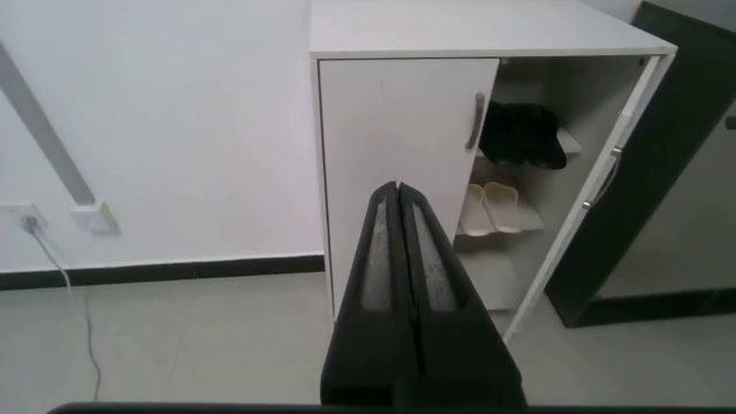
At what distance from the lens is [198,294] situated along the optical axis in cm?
110.4

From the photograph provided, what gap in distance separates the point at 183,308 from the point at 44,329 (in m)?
0.361

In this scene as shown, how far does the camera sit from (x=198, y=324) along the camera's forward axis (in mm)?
1045

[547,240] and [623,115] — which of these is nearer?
[623,115]

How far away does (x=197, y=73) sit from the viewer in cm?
74.3

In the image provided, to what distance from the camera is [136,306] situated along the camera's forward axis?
107.4 centimetres

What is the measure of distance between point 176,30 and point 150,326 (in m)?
0.776

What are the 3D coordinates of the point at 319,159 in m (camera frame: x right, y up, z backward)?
(-0.069, 0.079, -0.555)

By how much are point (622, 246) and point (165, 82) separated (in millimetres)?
1029

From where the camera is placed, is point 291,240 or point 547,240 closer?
point 547,240

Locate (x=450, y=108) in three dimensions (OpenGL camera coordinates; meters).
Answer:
(0.122, 0.151, -0.544)

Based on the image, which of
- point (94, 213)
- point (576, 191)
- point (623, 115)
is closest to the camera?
point (623, 115)

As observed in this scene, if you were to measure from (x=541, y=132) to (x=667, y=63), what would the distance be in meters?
0.219

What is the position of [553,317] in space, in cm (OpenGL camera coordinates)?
(54.7, -30.6, -109.5)

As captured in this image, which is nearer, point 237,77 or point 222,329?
point 237,77

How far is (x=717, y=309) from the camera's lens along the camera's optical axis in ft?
3.699

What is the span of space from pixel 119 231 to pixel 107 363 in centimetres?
34.0

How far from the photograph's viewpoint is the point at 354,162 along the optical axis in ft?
1.914

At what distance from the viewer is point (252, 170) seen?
90.9cm

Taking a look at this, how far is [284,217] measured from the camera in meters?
1.024

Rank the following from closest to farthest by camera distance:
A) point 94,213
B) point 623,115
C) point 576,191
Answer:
point 623,115
point 576,191
point 94,213

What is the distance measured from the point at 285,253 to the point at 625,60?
910 mm

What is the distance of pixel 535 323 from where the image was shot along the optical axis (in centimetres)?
108.0
